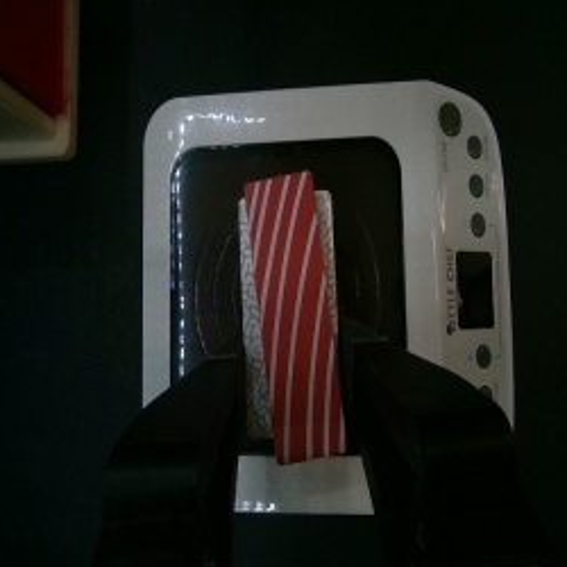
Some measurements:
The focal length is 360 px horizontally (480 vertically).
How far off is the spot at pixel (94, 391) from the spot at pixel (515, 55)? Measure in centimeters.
Around 23.6 centimeters, point to point.
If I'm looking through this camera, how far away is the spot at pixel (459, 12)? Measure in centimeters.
16.8 centimeters from the camera.
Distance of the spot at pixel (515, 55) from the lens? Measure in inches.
Somewhere near 6.5 inches.
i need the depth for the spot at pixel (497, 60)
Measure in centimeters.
Roughly 16.6 centimeters.
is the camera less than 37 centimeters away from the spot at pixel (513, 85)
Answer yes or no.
Yes
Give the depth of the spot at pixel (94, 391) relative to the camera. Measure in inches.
6.8 inches from the camera.
